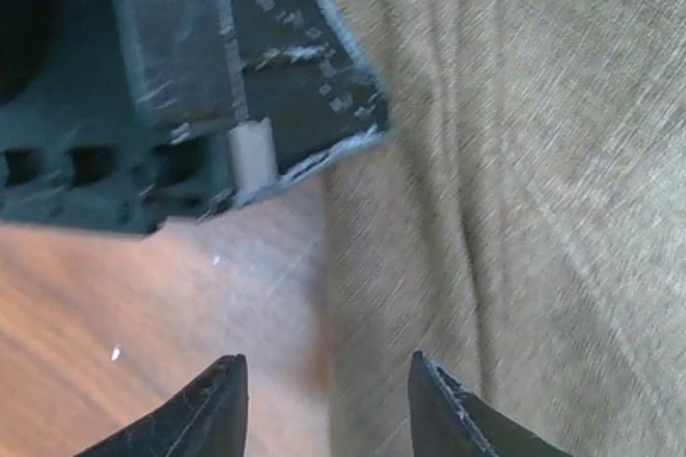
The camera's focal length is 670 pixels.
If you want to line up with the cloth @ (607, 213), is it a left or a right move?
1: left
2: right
2

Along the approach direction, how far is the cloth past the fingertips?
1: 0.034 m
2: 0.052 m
2

